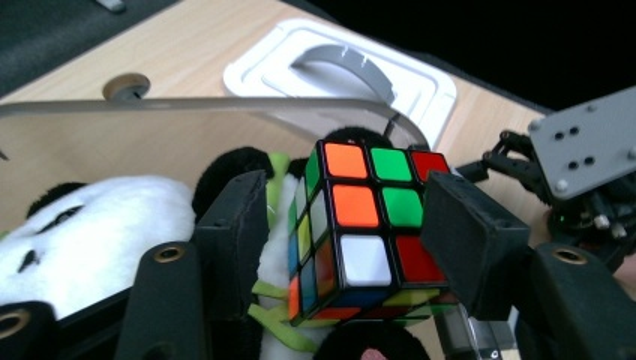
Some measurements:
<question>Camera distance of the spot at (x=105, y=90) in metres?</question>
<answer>0.358 m</answer>
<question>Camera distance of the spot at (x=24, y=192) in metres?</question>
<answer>0.181 m</answer>
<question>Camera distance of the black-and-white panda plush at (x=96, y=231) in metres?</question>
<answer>0.135 m</answer>
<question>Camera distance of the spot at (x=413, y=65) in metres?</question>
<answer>0.394 m</answer>
